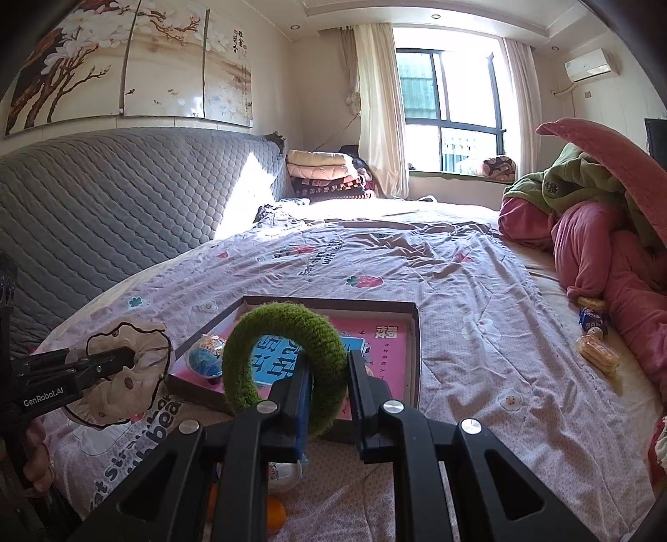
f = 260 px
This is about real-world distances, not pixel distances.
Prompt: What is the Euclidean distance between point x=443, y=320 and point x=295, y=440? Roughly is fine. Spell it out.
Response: thirty-six centimetres

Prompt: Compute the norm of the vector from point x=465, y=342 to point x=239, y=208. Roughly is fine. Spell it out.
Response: one hundred twenty-seven centimetres

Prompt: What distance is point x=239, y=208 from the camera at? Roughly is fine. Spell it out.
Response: one hundred twenty-six centimetres

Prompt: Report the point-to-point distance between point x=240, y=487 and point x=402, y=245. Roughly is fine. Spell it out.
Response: seventy-one centimetres

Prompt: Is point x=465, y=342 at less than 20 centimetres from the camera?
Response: no

